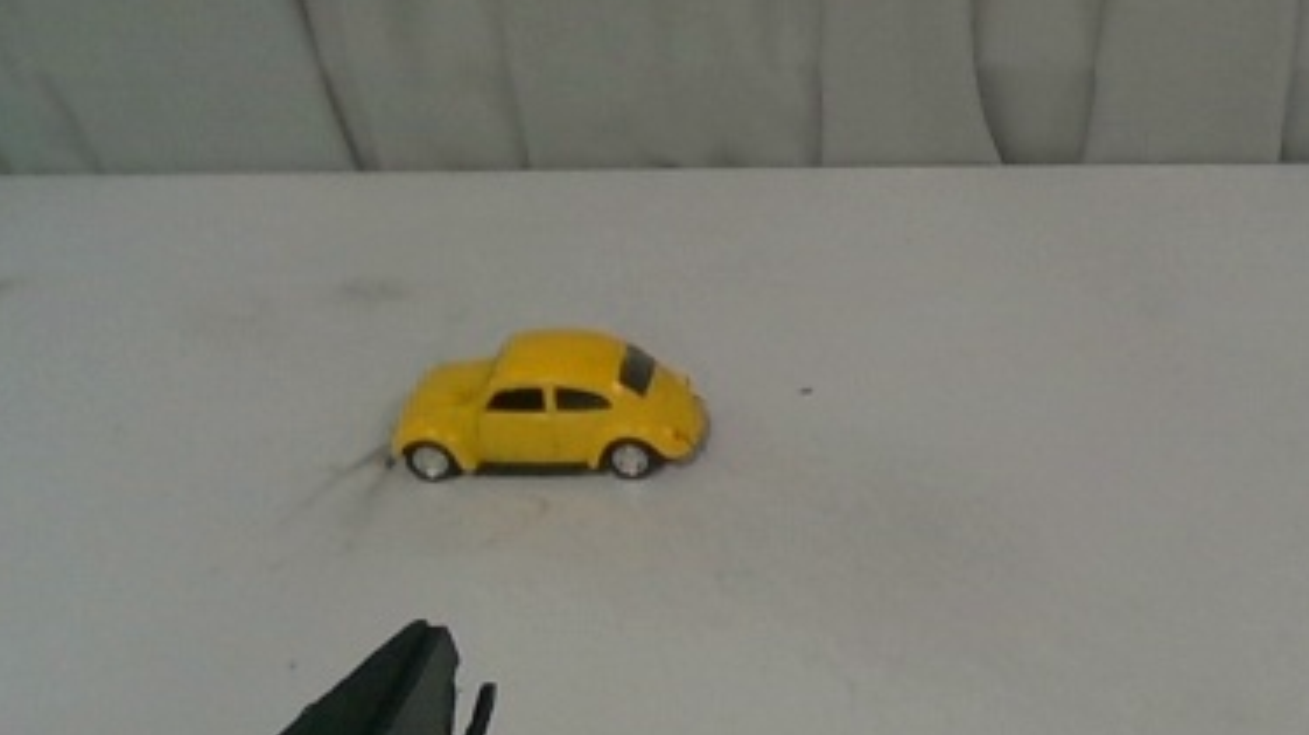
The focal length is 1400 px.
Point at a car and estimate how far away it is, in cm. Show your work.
Position in the image: (565, 397)
Edge pixels: (403, 407), (700, 402)
Span in pixels = √((700 − 403)² + (407 − 402)²) = 297 px
Real span ≈ 11.1 cm
Distance = focal length × real span ÷ span in pixels = 1400 × 11.1 ÷ 297 = 52.3 cm
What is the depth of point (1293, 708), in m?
0.43
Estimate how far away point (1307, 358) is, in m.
0.60
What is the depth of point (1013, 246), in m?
0.69
